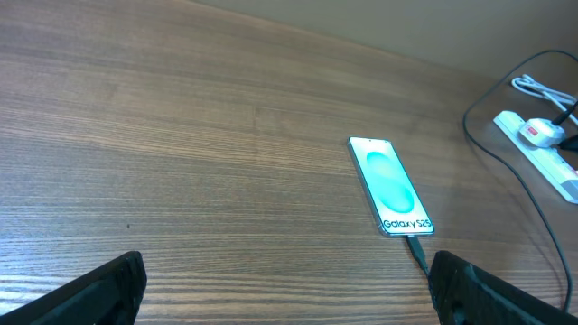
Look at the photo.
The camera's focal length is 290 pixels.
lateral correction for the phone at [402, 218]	right
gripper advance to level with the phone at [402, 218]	0.197m
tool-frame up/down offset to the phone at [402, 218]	down 0.128m
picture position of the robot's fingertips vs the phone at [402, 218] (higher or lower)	lower
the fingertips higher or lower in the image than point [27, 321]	higher
